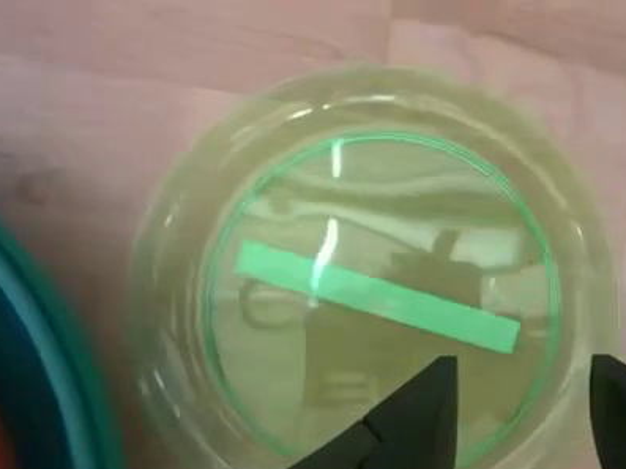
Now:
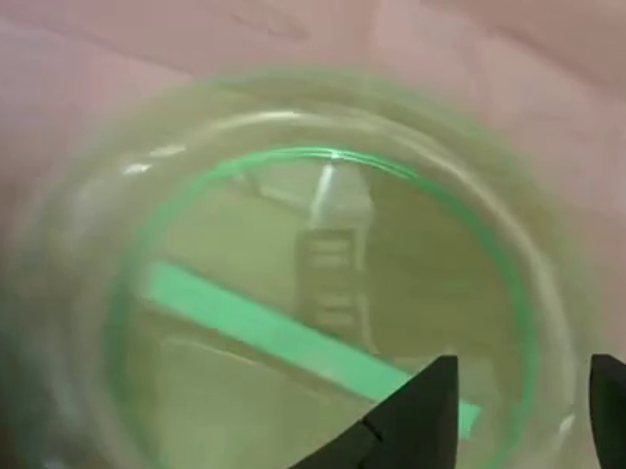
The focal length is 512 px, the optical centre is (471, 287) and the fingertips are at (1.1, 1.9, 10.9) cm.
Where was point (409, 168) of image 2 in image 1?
[436, 139]
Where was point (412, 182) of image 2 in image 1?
[441, 149]
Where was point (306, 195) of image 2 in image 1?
[357, 170]
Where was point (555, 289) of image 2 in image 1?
[572, 213]
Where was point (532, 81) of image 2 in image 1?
[515, 62]
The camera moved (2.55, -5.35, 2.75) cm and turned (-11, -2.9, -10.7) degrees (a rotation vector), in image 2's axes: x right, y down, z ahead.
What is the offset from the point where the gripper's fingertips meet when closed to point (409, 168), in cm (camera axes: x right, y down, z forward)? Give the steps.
In image 1: (436, 139)
Lens distortion: small
Corrected for the turn = (436, 139) rotated by (11, 2.9, 10.7) degrees = (500, 24)
Shift in y = 24 - 168 = -144 px
Pixels from centre = 24 - 287 = -263 px
Depth = (focal length · move down - pixels from centre · move ahead) / shift = (512 · (-5.35) - (-263) · 2.75) / (-144) = (-2739.2 - (-723.25)) / (-144) = -2015.95 / (-144) = 14.0 cm
Right of the camera = (x - centre x) · depth / focal length = (409 - 471) · 14.0 / 512 = -1.7 cm
Down from the camera = (y - centre y) · depth / focal length = (168 - 287) · 14.0 / 512 = -3.3 cm
From the fingertips = (right, down, depth) - fingertips = (-1.7, -3.3, 14.0) - (1.1, 1.9, 10.9) = (-2.8, -5.2, 3.1) cm
Between the fingers? no
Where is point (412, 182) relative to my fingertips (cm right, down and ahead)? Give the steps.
In image 1: (441, 149)
Lens distortion: small
Corrected for the turn = (441, 149) rotated by (11, 2.9, 10.7) degrees = (503, 36)
Shift in y = 36 - 182 = -146 px
Pixels from centre = 36 - 287 = -251 px
Depth = (focal length · move down - pixels from centre · move ahead) / shift = (512 · (-5.35) - (-251) · 2.75) / (-146) = (-2739.2 - (-690.25)) / (-146) = -2048.95 / (-146) = 14.0 cm
Right of the camera = (x - centre x) · depth / focal length = (412 - 471) · 14.0 / 512 = -1.6 cm
Down from the camera = (y - centre y) · depth / focal length = (182 - 287) · 14.0 / 512 = -2.9 cm
From the fingertips = (right, down, depth) - fingertips = (-1.6, -2.9, 14.0) - (1.1, 1.9, 10.9) = (-2.7, -4.8, 3.1) cm
Between the fingers? no
